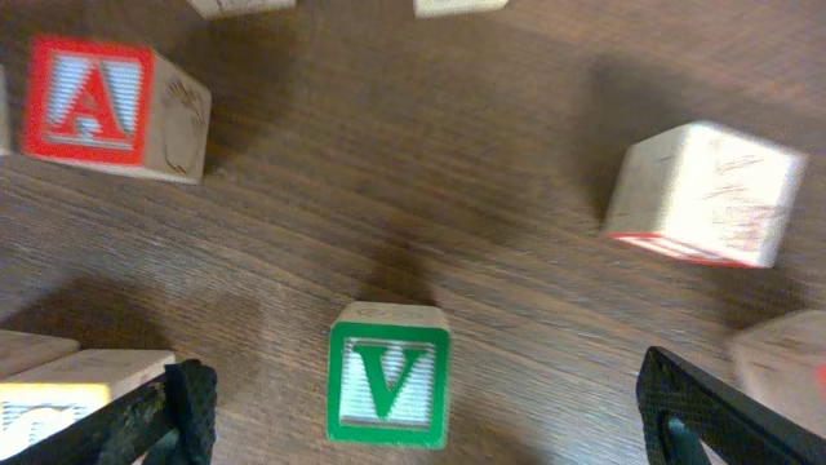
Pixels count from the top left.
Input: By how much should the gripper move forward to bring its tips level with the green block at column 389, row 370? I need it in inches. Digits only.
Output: 0.3
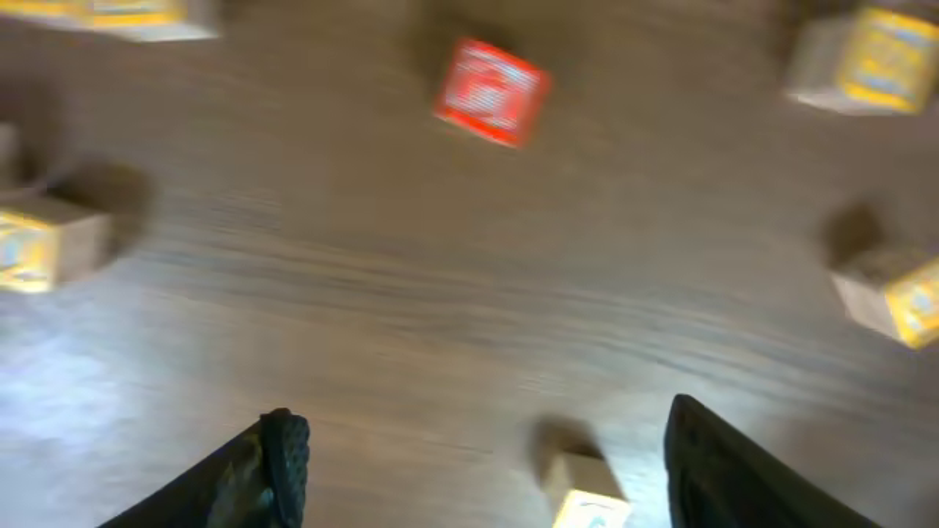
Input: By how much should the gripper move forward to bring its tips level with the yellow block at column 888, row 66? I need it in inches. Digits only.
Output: 5.1
